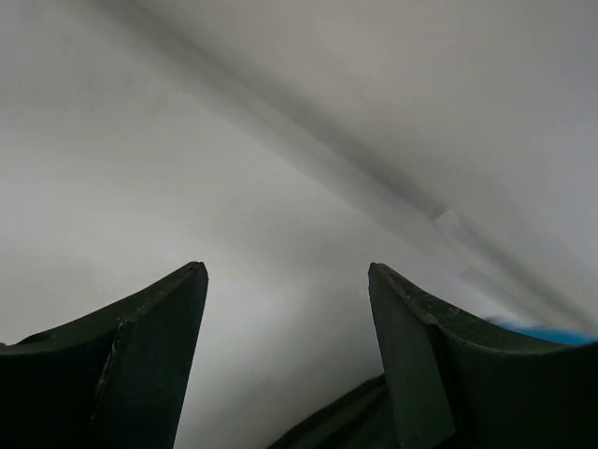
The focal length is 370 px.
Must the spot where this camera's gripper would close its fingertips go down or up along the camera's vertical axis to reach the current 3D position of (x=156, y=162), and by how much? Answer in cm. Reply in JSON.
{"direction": "up", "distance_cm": 7.1}

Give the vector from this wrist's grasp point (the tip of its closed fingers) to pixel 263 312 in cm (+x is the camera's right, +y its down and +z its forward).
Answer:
(-2.8, 5.8, 17.8)

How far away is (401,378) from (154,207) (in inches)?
9.65

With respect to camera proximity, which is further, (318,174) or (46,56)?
(318,174)

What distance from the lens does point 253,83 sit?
0.336 m

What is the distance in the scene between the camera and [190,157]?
30.7 centimetres

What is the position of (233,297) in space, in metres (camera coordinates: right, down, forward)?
(-0.059, 0.059, 0.316)

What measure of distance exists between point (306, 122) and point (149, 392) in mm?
310

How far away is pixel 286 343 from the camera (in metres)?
0.335

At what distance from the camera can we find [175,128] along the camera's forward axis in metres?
0.303

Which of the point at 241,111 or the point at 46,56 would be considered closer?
the point at 46,56

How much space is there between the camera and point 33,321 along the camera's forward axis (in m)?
0.247

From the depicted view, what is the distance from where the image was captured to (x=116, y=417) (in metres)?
0.076

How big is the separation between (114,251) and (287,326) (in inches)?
6.30

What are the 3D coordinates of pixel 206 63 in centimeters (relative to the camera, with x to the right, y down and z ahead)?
(-8.3, -14.6, 31.9)

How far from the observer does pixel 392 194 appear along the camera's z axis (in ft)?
1.342

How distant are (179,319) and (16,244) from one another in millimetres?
204

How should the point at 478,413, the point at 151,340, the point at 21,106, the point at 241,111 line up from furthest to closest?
1. the point at 241,111
2. the point at 21,106
3. the point at 151,340
4. the point at 478,413

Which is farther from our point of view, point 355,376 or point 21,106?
point 355,376

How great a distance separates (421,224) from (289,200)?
0.168 m

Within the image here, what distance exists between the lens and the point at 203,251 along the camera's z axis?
0.306 m

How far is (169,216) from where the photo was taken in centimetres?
29.5

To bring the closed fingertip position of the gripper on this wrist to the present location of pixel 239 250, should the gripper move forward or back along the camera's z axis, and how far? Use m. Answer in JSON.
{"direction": "forward", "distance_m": 0.172}

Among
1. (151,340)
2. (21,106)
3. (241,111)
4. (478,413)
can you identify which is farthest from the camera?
(241,111)

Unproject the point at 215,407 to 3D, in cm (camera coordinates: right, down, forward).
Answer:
(-7.1, 14.6, 30.0)

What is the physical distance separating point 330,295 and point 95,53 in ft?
0.936

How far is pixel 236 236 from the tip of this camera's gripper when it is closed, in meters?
0.180
